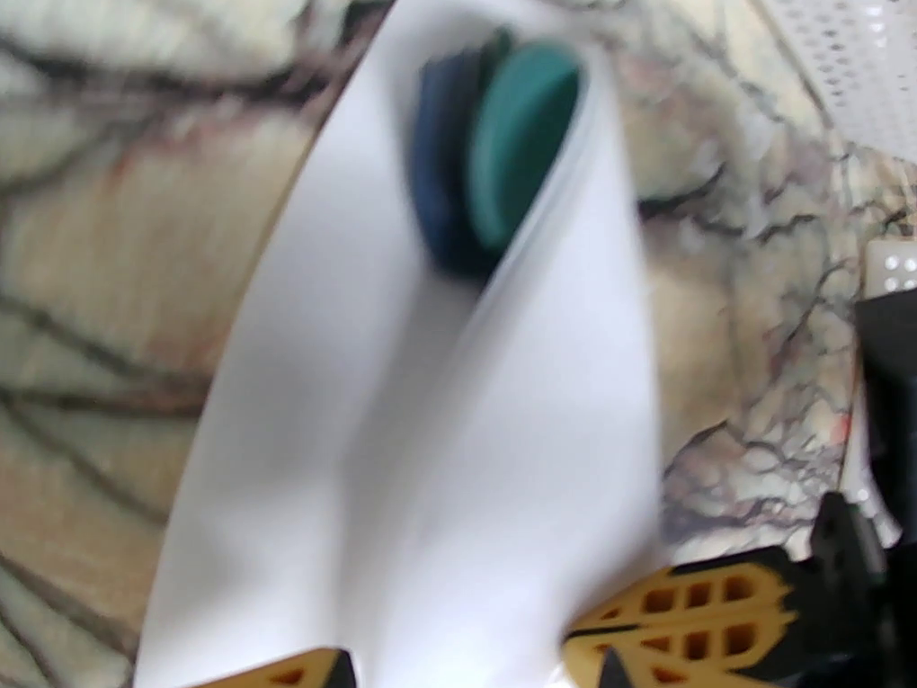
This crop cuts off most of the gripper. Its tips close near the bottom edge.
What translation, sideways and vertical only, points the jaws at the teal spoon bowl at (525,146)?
Right 1.7 cm / up 7.1 cm
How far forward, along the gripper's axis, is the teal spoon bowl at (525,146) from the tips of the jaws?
6.3 cm
